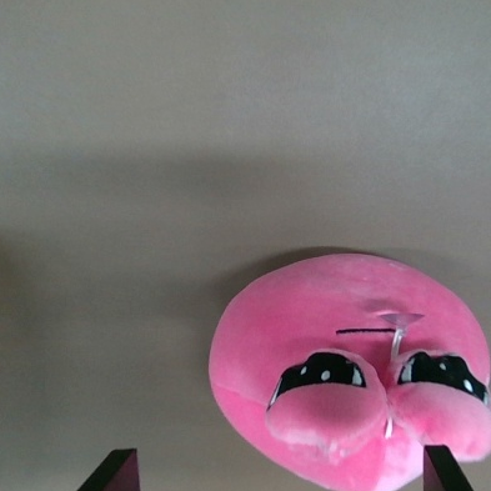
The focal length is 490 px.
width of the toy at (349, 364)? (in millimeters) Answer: 170 millimeters
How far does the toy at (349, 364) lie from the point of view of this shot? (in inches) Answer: 9.2 inches
